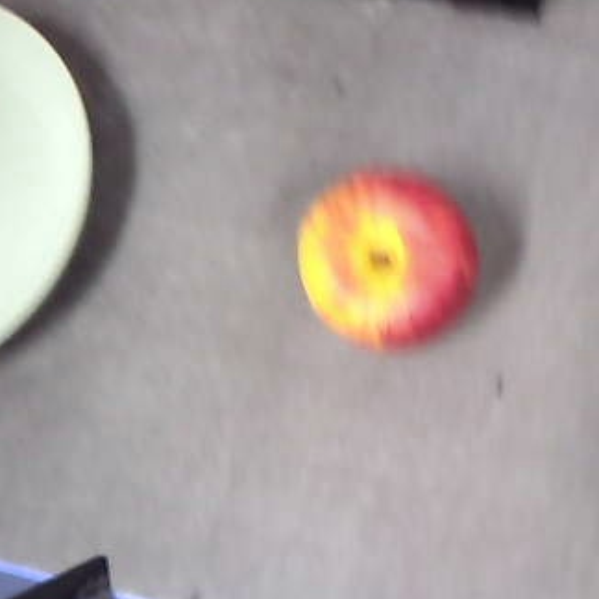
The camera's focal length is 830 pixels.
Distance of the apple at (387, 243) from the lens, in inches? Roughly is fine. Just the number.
12
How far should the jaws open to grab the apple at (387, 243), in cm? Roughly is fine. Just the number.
7
